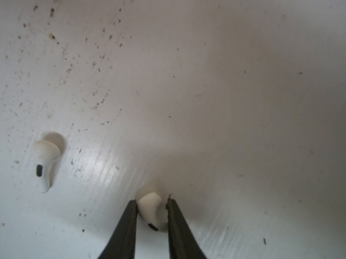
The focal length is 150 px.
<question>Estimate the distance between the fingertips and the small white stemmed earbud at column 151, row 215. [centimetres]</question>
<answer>I estimate 0.5 cm.</answer>
